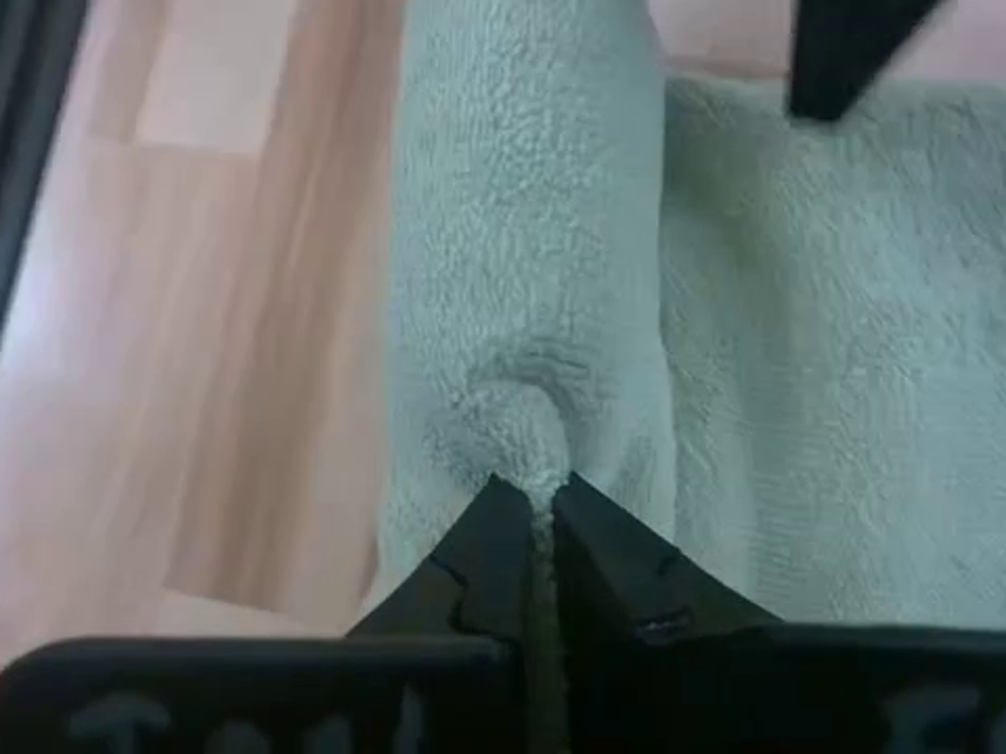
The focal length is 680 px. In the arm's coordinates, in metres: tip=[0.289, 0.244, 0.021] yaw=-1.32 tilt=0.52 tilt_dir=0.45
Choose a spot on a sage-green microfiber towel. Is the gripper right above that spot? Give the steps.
Sage-green microfiber towel: pixel (770, 317)
Where the gripper would land: (525, 492)
Offset right in the picture: about 0.051 m
Offset up in the picture: about 0.035 m
Picture right, in the arm's axes = (cos(yaw), sin(yaw)) = (cos(-1.32), sin(-1.32)) = (0.248, -0.969)
Picture up, in the arm's axes = (-sin(yaw), cos(yaw)) = (0.969, 0.248)
Move = offset right * picture right + offset up * picture up = 0.051 * (0.248, -0.969) + 0.035 * (0.969, 0.248) = (0.047, -0.041) m
Goal = tip + move = (0.289, 0.244) + (0.047, -0.041) = (0.336, 0.203) m
Length of the move = sqrt(0.047^2 + (-0.041)^2) = 0.062 m
Lined up (within 0.02 m)? 0.062 >= 0.02, so no
